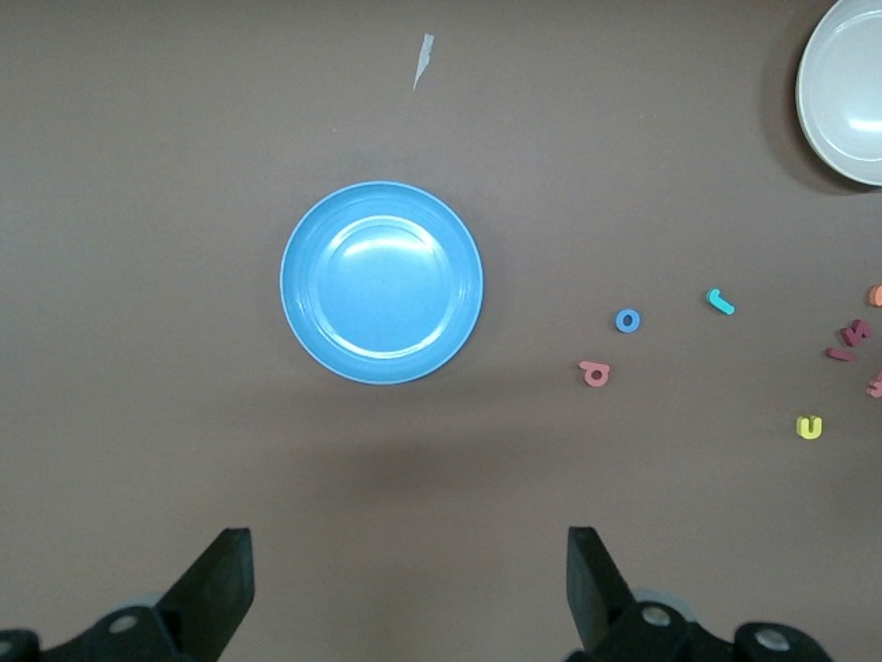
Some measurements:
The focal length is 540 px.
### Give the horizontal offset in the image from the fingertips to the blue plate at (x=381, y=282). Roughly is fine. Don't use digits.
left by six centimetres

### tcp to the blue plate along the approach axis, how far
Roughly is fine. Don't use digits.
thirty-eight centimetres

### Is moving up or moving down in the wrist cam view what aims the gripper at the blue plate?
up

